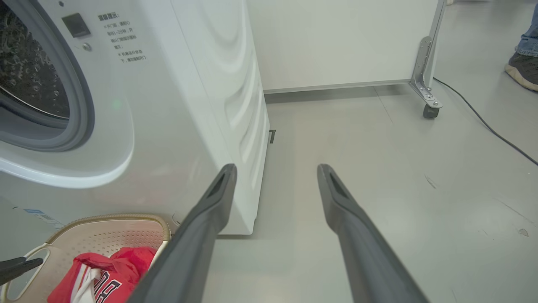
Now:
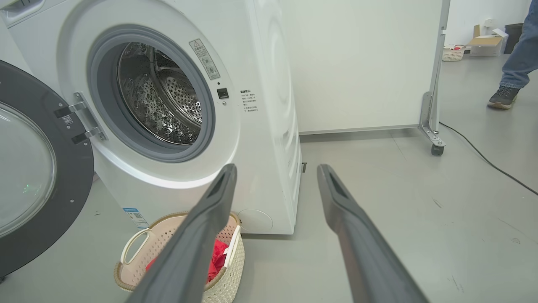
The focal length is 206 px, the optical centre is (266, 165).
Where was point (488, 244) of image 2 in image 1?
[491, 239]
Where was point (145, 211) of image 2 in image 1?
[52, 213]
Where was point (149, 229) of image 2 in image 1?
[47, 245]
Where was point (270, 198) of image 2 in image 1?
hidden
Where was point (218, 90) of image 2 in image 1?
[66, 19]
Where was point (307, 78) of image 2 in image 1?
[272, 13]
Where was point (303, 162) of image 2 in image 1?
[271, 129]
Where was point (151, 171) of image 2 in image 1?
[33, 163]
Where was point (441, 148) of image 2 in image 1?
[436, 110]
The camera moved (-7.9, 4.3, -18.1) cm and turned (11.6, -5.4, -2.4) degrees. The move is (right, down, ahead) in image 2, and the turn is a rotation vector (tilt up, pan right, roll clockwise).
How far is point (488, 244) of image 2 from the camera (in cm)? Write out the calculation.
Match in image 1: (491, 239)
Lens distortion: too large to triangulate
Depth ~ 49.1 cm
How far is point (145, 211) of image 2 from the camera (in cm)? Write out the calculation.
Match in image 1: (52, 213)
Lens distortion: too large to triangulate
Depth ~ 67.5 cm
